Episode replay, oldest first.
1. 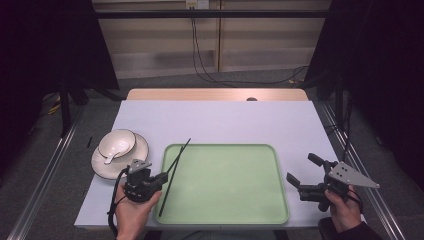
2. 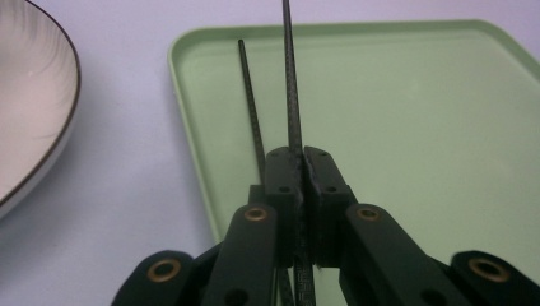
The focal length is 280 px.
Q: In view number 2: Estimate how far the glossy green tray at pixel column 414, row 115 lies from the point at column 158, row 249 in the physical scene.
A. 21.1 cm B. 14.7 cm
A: A. 21.1 cm
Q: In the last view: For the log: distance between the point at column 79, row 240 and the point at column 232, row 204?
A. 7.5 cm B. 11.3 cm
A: A. 7.5 cm
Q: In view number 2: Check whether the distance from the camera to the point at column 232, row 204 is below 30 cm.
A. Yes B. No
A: A. Yes
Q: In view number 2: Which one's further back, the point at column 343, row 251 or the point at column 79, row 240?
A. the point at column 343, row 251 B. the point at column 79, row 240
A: B. the point at column 79, row 240
